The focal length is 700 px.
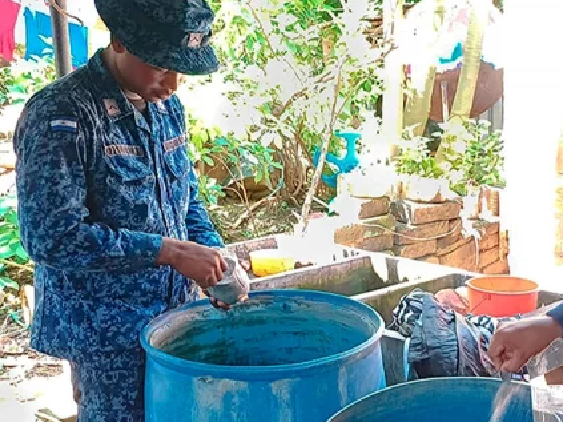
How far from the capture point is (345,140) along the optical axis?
7.73 meters

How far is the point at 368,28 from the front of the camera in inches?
268

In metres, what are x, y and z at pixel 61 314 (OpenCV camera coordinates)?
(-0.59, 0.28, 2.03)

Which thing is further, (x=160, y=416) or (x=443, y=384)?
(x=160, y=416)

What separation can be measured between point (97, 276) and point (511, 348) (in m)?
1.14

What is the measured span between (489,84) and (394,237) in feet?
15.2

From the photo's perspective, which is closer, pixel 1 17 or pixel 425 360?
pixel 425 360

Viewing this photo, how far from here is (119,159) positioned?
1992 millimetres

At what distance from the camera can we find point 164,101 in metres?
2.29

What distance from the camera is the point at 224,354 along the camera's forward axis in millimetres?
2144

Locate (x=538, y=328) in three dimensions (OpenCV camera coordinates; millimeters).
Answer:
(496, 228, 1313)

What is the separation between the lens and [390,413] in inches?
56.1

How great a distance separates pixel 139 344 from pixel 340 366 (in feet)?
2.11

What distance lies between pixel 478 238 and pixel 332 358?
180 inches

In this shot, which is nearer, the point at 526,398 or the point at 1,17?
the point at 526,398

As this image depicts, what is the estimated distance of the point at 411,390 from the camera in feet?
4.71

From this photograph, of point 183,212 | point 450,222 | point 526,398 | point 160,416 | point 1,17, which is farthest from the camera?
point 1,17

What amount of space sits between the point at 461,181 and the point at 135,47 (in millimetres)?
5202

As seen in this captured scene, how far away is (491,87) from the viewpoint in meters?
9.37

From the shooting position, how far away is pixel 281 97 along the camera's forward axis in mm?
6746

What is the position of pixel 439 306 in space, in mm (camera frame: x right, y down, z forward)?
(597, 363, 2605)

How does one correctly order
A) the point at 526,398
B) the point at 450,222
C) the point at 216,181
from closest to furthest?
the point at 526,398
the point at 450,222
the point at 216,181

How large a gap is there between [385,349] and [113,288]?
1.15 meters
